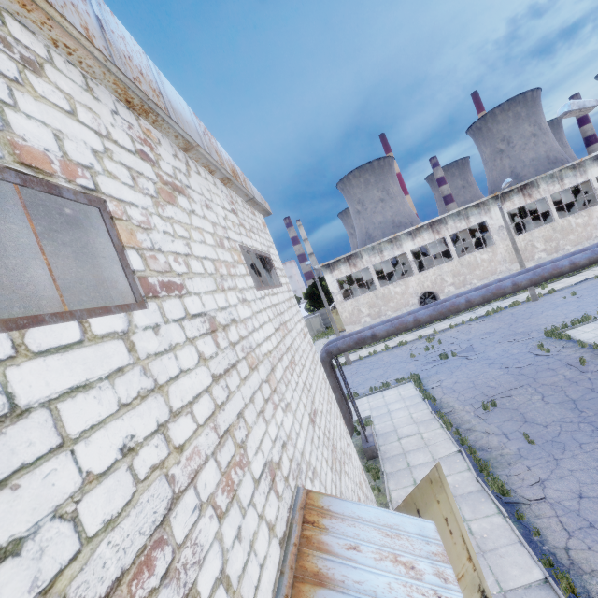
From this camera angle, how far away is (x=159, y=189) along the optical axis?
3.74 m

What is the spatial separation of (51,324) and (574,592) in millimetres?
10396

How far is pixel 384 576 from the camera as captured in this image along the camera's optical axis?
325cm

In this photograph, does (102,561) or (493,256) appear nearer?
(102,561)

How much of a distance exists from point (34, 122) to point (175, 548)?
10.5 feet

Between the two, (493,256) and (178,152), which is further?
(493,256)

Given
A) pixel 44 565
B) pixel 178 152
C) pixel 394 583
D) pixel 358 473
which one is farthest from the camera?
pixel 358 473

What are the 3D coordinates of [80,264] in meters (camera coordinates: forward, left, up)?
(7.86, 5.74, 0.90)

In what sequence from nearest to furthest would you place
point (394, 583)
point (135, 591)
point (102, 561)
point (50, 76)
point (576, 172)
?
1. point (102, 561)
2. point (135, 591)
3. point (50, 76)
4. point (394, 583)
5. point (576, 172)

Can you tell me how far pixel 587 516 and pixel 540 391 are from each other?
683 centimetres

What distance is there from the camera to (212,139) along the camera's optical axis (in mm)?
6117

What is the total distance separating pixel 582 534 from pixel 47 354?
11.5 meters

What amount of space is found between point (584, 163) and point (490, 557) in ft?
119

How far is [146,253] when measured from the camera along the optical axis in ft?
9.70

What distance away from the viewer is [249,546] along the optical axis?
279 cm

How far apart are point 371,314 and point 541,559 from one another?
25.5 meters

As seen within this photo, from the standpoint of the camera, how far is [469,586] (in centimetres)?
527

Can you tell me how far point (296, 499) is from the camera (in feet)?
13.5

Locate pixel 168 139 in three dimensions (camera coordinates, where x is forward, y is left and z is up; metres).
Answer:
(4.65, 2.03, 2.48)

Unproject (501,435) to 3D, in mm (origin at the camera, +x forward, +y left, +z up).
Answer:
(11641, -7876, -5329)

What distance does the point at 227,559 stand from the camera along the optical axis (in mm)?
2443

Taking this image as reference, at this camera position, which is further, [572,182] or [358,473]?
[572,182]

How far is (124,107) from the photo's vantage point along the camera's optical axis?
144 inches
